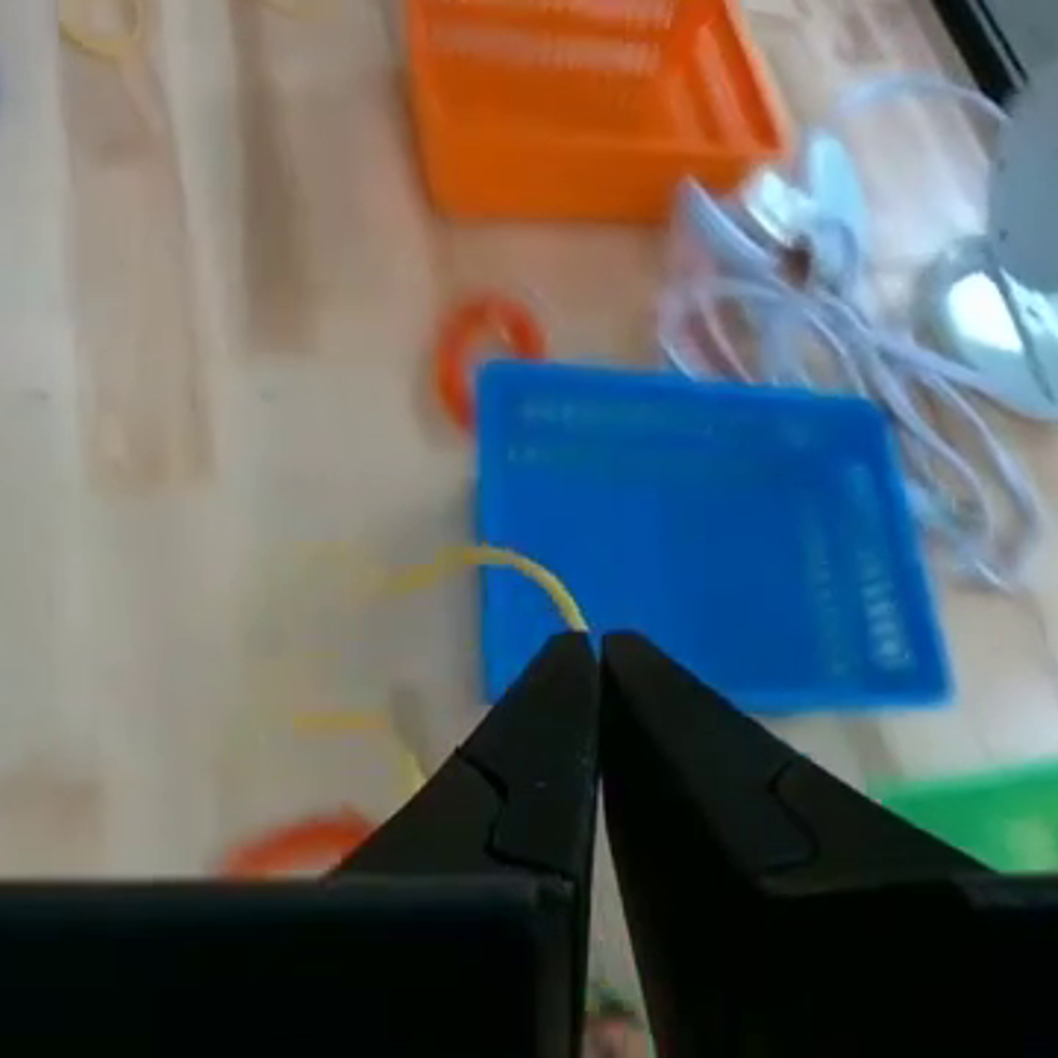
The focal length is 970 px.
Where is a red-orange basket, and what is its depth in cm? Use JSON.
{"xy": [592, 101], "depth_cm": 45.6}
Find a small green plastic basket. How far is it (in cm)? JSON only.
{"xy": [1047, 818], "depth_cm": 33.2}
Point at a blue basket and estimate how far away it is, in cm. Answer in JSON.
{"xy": [700, 501], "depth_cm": 37.4}
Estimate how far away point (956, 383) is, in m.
0.438
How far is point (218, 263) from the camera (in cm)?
36.4
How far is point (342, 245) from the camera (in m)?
0.383
